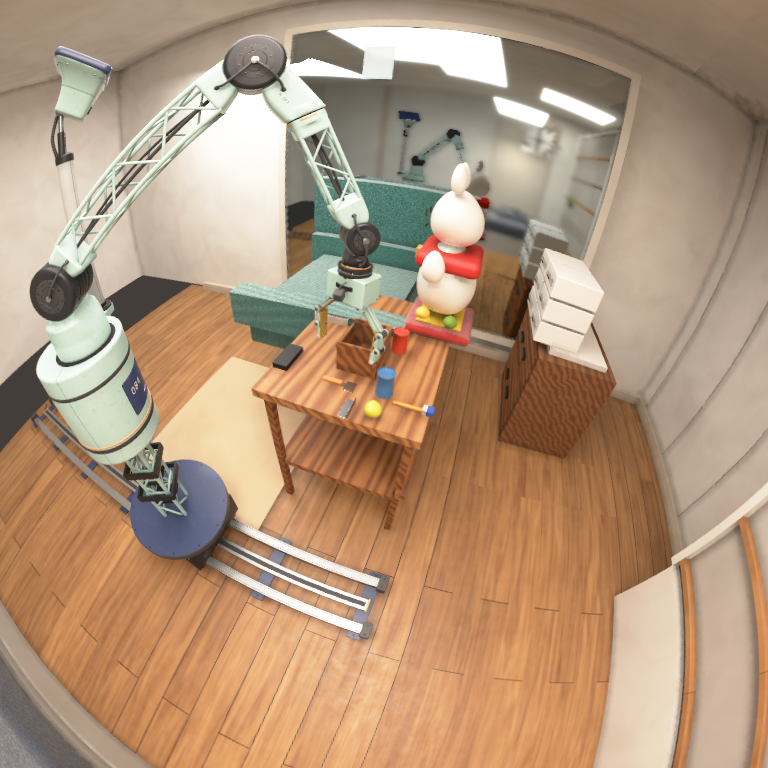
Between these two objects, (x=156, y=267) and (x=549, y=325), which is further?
(x=156, y=267)

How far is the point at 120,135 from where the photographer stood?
84.17 inches

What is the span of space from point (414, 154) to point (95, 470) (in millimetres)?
2811

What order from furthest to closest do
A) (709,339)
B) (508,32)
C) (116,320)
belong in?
(709,339) → (508,32) → (116,320)

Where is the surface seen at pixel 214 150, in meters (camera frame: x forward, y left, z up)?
(2.164, 1.493, 2.057)

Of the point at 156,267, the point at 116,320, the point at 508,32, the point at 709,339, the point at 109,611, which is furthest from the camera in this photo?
the point at 156,267

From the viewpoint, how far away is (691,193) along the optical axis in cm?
131.4

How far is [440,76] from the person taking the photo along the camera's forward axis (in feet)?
4.557

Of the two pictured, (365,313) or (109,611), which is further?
(109,611)

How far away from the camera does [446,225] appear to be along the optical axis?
112.0 centimetres

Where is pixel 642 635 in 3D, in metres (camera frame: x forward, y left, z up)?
(0.859, -1.158, -1.126)

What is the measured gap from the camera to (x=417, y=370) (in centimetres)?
124.5

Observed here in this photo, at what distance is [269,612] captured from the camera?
1.131m

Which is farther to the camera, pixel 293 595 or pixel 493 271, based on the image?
pixel 493 271

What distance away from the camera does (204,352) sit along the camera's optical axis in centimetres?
234.5

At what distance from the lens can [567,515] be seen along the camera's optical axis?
1.602 metres

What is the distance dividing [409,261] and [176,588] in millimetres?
2270

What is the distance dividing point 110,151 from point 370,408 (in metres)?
4.137

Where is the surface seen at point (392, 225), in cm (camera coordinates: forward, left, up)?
(201.1, -5.6, 103.6)

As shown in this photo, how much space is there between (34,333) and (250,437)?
9.770 feet

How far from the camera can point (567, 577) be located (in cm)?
132.3

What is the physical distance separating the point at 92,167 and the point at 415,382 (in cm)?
405.1

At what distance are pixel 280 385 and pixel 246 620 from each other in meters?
1.026
